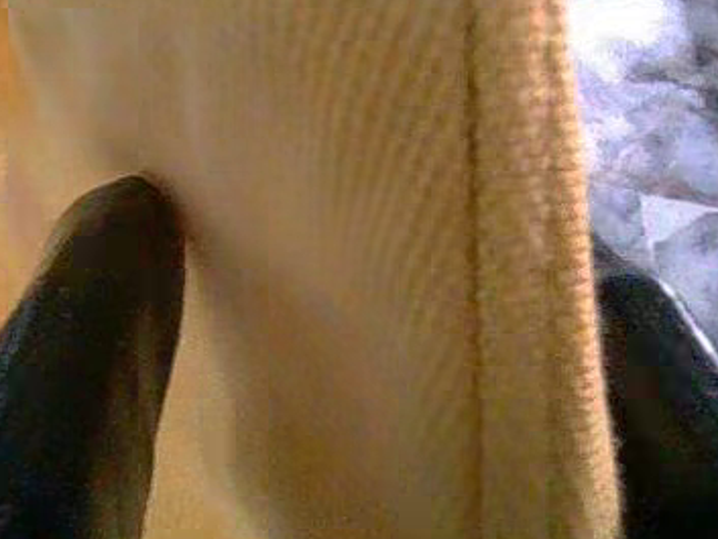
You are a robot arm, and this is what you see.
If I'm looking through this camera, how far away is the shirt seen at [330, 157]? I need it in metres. 0.063 m
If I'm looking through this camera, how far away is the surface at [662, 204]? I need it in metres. 1.054 m
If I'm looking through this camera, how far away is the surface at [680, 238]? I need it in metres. 1.066 m
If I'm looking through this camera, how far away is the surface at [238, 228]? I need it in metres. 0.081 m
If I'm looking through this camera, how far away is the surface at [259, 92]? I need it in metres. 0.066 m
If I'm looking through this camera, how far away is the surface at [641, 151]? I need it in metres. 1.041 m
